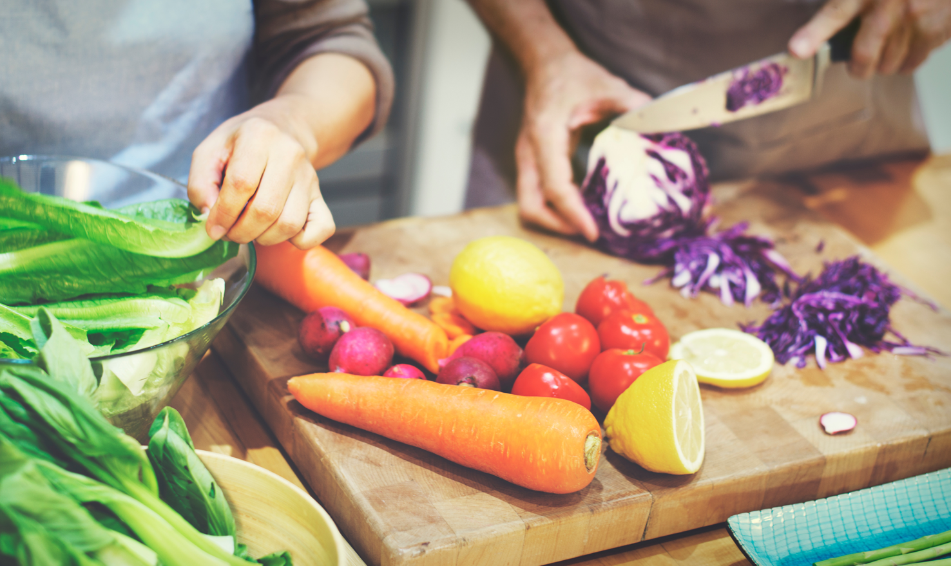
The orange carrot at 467,424 and the whole lemon at 506,285: which is further from the camera? Answer: the whole lemon
What would you say the width of the chef's knife at 725,104 is? Answer: 3.9 cm
Could you check which is nearer to the camera, the red radish at 493,355 or the chef's knife at 725,104? Answer: the red radish
How long would the red radish at 493,355 be if I held it up to a ruler? Answer: 4.1 cm
Grasp planning: width of the whole lemon at 506,285? Answer: 6.2 cm
Would the orange carrot at 467,424 go between two walls 1.7 cm apart? Answer: no
